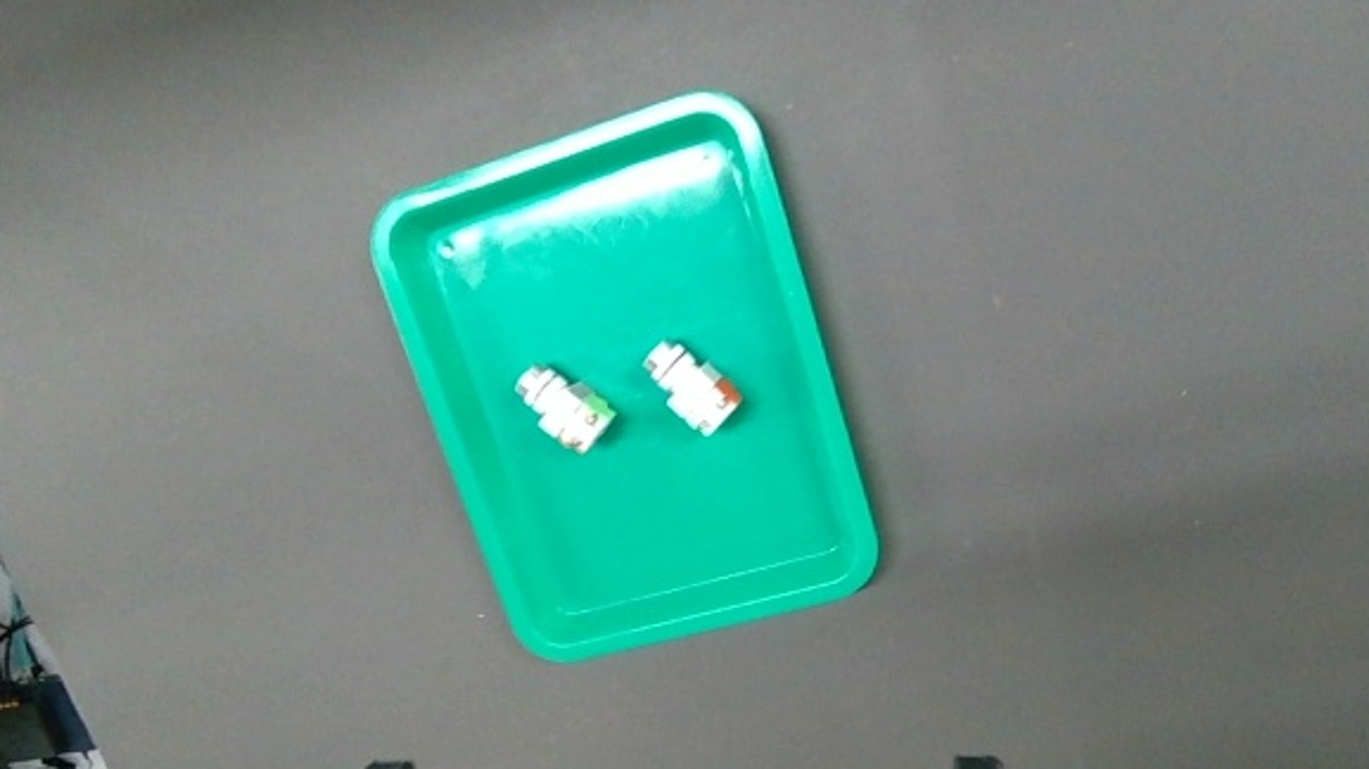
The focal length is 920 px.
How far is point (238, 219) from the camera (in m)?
0.63
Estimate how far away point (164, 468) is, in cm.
68.3
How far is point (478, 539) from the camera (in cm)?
63.4
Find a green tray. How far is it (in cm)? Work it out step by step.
Pixel: (627, 236)
Edge pixels: (550, 143), (705, 629)
Apparent span = √((705 − 550)² + (629 − 143)²) = 510 px
Physical span ≈ 33.2 cm
Distance from the camera = focal length × physical span / apparent span = 920 × 33.2 / 510 = 59.9 cm
